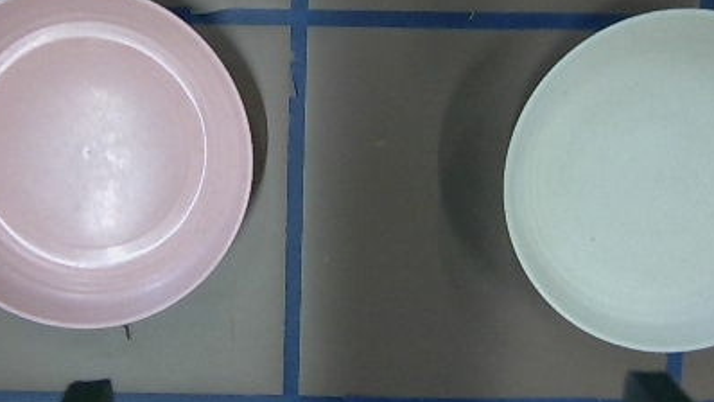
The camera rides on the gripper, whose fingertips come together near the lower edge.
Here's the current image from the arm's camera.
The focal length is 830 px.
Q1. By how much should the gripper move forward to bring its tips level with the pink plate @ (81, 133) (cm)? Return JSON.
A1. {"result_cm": 34.7}

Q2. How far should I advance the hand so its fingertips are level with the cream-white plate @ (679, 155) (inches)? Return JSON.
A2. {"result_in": 13.5}

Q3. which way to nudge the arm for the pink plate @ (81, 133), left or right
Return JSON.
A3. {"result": "left"}

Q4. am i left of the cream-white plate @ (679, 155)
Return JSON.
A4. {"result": true}

